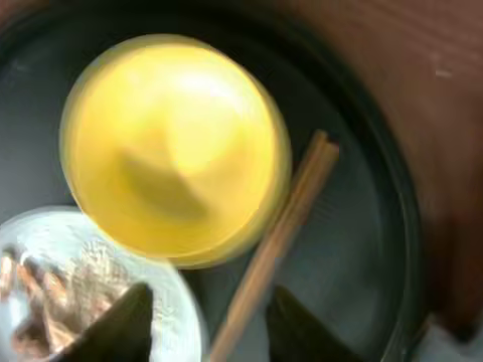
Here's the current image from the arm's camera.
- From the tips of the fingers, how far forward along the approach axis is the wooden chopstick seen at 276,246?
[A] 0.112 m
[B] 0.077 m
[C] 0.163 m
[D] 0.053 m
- [A]
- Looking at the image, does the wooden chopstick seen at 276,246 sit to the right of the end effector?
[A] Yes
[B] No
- [A]
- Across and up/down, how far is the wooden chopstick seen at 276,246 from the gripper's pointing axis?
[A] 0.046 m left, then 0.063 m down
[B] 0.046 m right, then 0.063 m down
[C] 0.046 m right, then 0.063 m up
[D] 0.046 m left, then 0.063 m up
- [B]
